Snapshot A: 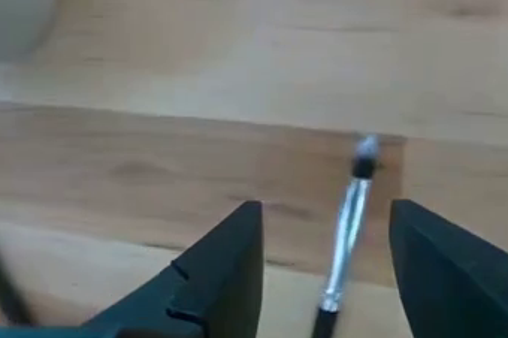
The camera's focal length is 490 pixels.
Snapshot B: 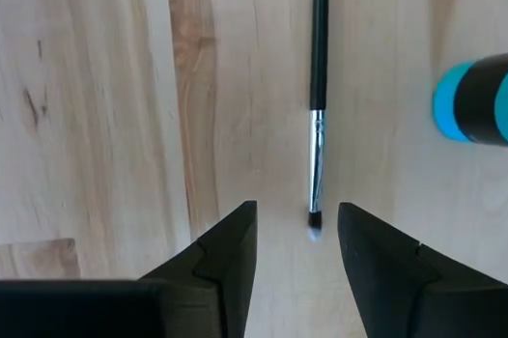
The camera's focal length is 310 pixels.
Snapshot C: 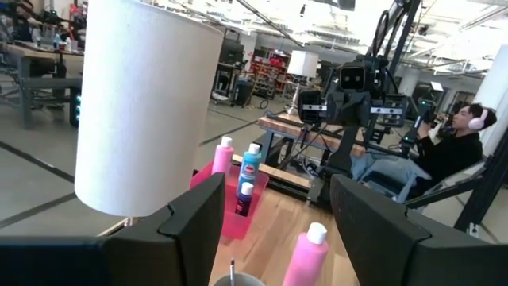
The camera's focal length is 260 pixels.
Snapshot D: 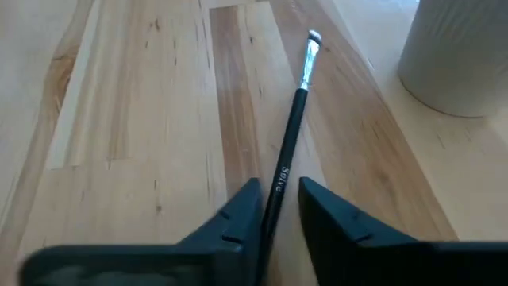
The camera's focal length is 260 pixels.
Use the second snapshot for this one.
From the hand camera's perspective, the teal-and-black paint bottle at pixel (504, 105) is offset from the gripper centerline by 4.0 centimeters up.
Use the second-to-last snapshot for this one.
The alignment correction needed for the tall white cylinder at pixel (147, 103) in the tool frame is 13.0 centimeters to the left and 0.2 centimeters up.
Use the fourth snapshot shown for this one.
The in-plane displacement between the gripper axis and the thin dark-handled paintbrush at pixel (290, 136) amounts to 0.3 centimeters to the right and 2.0 centimeters up.
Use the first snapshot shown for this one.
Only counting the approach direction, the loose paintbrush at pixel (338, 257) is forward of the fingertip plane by 2.6 centimeters.
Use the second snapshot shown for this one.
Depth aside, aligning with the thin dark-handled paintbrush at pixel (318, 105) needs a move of 0.9 centimeters to the right and 3.6 centimeters up.
